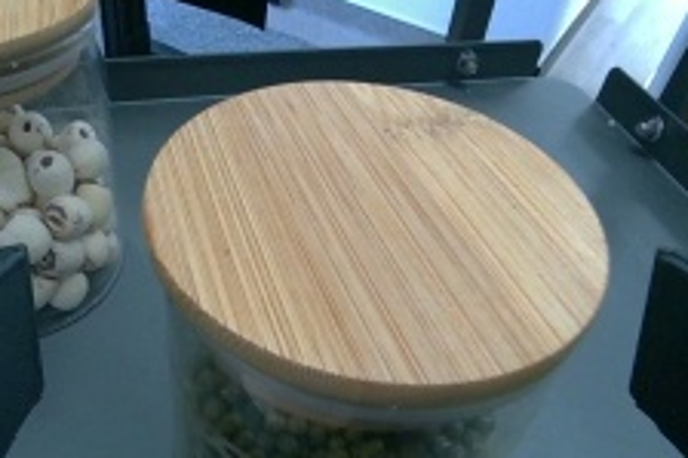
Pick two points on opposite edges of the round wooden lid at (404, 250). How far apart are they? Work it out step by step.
Actual span ~ 6.3 cm
Edge pixels: (144, 199), (602, 290)
Span in the image = sqrt((602 - 144)**2 + (290 - 199)**2) = 467 px
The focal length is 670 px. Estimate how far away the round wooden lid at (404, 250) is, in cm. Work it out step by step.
Distance = focal length * actual span / span in the image = 670 * 6.3 / 467 = 9.0 cm
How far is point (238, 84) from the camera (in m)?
0.272
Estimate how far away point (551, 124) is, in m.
0.275
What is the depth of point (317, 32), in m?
1.757
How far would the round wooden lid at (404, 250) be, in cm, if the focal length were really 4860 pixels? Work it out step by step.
Distance = focal length * actual span / span in the image = 4860 * 6.3 / 467 = 65.6 cm
